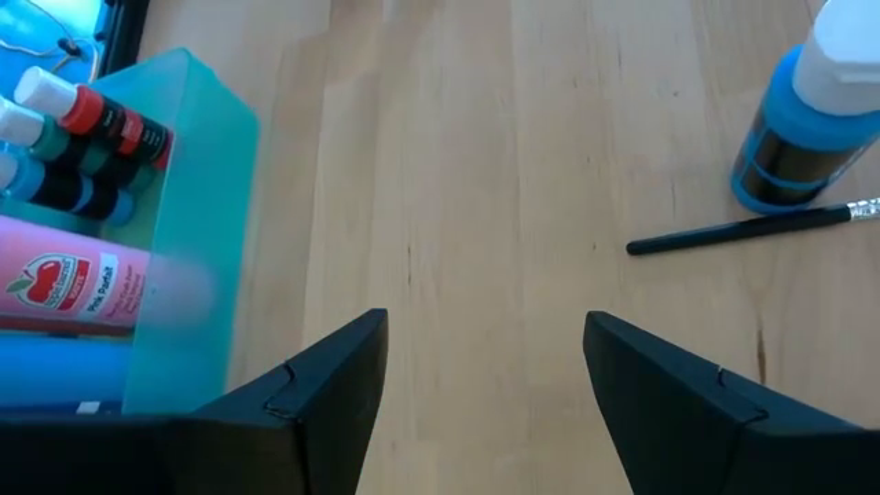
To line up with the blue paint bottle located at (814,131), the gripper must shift right.
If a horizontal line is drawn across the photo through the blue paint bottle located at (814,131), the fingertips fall below it.
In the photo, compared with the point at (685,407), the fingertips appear higher.
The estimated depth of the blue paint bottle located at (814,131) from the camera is 130 mm.
